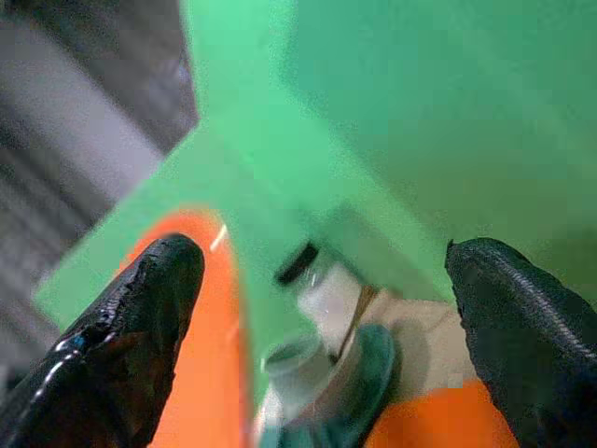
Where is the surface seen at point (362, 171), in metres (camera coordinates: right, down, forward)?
(0.054, -0.041, 0.322)

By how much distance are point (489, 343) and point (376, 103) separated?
0.178m

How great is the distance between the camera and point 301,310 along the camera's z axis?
0.654 m

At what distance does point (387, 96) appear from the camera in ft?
0.717

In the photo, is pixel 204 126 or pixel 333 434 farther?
pixel 204 126

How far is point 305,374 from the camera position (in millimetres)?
457

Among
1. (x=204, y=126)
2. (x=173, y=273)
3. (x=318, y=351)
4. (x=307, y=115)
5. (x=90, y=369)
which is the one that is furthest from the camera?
(x=204, y=126)

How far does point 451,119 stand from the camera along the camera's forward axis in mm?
193

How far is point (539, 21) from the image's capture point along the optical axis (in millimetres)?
129

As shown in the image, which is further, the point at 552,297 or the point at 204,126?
the point at 204,126

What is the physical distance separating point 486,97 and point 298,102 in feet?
0.579

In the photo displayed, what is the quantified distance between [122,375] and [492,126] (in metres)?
0.180

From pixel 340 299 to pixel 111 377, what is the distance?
1.922 feet

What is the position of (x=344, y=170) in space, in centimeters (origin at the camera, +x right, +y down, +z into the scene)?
(4.1, -4.5, 34.7)

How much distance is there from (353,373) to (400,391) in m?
0.064

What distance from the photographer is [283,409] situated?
464mm

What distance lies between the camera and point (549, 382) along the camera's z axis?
0.211ft

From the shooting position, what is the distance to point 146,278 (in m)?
0.072

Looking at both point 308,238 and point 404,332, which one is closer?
point 404,332

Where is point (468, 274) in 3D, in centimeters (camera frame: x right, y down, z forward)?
(4.1, 1.3, 9.0)

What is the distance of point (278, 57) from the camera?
29.2 centimetres

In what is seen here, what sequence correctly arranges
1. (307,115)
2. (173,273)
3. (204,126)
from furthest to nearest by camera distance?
(204,126)
(307,115)
(173,273)

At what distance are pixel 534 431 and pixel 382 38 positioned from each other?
17.4cm
